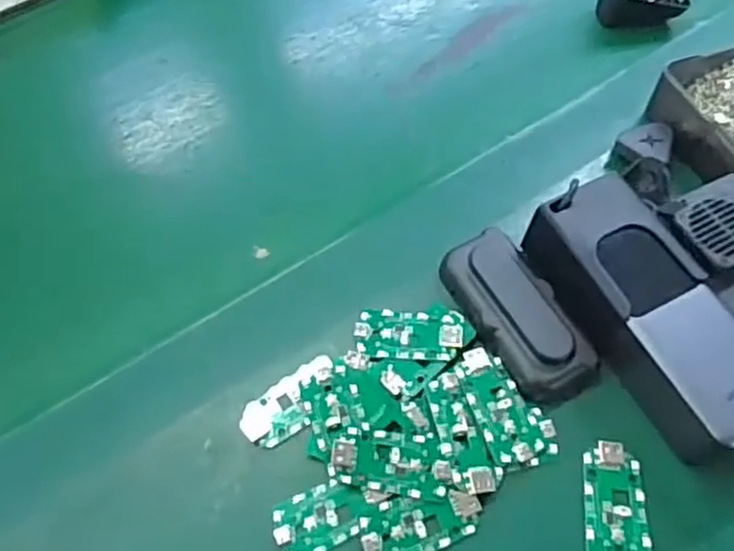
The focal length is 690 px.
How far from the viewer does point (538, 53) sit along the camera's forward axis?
1.809 ft

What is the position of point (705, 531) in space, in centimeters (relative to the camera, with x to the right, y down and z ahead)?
(17.4, 13.0, 39.2)

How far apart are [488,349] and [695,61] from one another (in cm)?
26.5

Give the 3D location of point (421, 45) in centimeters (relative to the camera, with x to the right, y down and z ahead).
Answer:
(4.7, -19.6, 57.4)

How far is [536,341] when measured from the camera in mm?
417

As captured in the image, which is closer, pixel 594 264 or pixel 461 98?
pixel 594 264

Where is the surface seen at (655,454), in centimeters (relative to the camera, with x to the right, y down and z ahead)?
(15.7, 9.5, 40.8)

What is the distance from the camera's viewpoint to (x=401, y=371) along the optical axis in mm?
422

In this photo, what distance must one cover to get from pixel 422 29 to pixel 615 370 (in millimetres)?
326

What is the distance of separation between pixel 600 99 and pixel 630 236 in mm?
165

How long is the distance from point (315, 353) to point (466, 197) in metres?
0.163

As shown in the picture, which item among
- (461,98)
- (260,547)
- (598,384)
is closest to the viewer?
(260,547)

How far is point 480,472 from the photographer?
1.297 feet

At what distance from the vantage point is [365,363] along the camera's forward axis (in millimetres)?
423

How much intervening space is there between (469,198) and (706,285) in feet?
0.547

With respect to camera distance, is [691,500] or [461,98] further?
[461,98]

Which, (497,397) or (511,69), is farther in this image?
(511,69)

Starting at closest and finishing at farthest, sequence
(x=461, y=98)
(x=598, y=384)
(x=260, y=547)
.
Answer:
(x=260, y=547), (x=598, y=384), (x=461, y=98)

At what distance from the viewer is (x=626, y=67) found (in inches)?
21.31

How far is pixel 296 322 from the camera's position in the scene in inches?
17.38

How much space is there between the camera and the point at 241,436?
410 millimetres

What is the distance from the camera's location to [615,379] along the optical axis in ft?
1.394

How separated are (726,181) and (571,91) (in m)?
0.137
